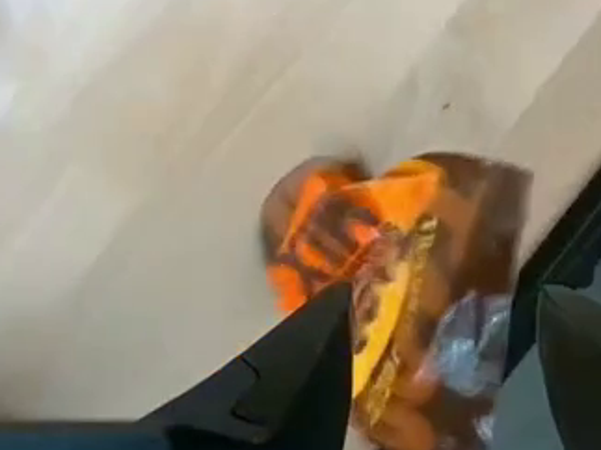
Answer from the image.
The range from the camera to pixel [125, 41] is 19.2 centimetres.
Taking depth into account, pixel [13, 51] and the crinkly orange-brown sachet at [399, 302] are 13.7 centimetres apart.
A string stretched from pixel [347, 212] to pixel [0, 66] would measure 11.2 centimetres.
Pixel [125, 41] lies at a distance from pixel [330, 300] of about 13.2 centimetres.
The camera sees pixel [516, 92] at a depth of 22.2 centimetres.
